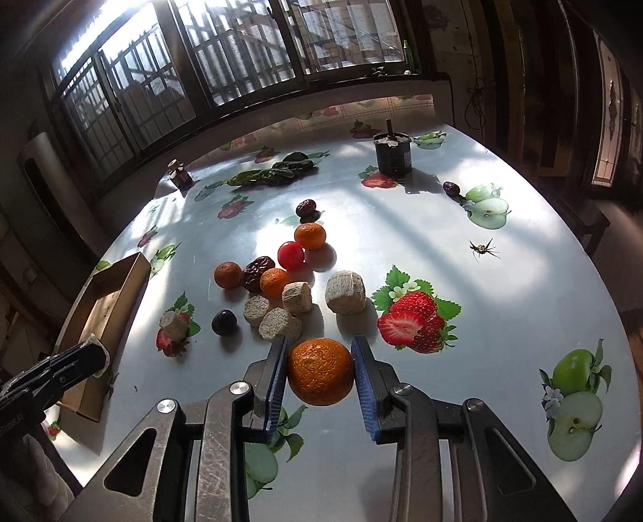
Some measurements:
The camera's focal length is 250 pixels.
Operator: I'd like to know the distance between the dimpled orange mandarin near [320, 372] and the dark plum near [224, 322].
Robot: 152 mm
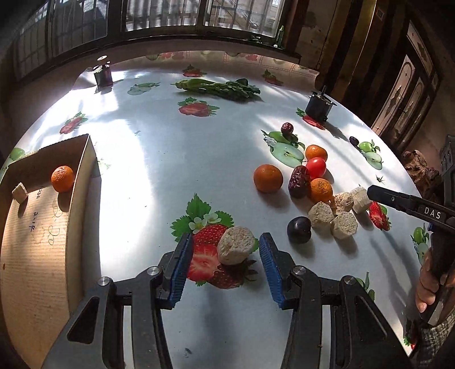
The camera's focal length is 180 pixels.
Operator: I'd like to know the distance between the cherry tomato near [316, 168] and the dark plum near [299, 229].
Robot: 96 mm
